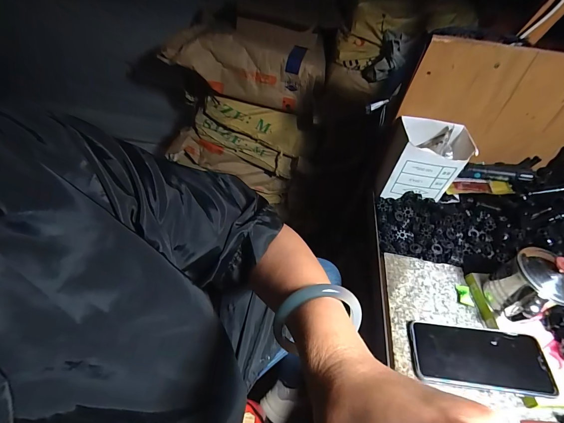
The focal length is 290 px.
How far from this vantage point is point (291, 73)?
3.040 feet

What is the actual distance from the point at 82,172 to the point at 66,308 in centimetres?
9.0

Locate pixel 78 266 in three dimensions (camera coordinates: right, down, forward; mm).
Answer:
(-133, 36, 188)

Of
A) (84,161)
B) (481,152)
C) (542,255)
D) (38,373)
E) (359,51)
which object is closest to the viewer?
(38,373)

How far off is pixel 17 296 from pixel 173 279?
98 mm

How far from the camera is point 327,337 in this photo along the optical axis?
0.176 m

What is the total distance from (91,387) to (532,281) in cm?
49.8

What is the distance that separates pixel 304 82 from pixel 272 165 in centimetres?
39.4

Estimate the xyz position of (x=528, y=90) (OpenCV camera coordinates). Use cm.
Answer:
(41.4, -20.4, 48.3)

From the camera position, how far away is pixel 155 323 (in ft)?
0.750

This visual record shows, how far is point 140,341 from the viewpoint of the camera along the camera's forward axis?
0.221 meters

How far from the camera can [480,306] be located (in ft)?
1.430

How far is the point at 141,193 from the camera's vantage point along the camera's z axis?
0.223m

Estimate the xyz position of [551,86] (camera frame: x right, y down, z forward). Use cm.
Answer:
(44.9, -20.8, 47.8)

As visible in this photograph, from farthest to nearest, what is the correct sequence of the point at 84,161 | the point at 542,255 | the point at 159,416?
1. the point at 542,255
2. the point at 159,416
3. the point at 84,161

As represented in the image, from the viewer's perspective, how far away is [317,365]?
0.165 m

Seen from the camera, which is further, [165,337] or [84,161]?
[165,337]

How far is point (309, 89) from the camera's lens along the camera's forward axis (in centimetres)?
93.7

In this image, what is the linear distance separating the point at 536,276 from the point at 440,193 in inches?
8.71

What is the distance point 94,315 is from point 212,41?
932 mm

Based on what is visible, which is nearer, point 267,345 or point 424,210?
point 267,345

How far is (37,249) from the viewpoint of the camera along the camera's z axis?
6.94 inches

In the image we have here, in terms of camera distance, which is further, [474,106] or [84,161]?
[474,106]
